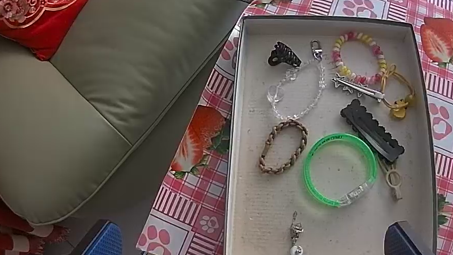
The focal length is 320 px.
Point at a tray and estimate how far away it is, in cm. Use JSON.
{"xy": [342, 241], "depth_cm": 30.5}
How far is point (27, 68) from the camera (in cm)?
53.9
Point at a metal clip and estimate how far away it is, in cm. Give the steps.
Location: (342, 83)
Edges: (332, 80), (384, 98)
Apparent size = √((384 − 332)² + (98 − 80)²) = 55 px
True size ≈ 6.3 cm
Distance = focal length × true size ÷ apparent size = 320 × 6.3 ÷ 55 = 36.7 cm
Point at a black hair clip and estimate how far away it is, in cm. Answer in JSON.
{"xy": [356, 115], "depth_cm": 33.7}
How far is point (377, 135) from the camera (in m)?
0.33
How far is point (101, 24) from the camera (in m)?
0.55
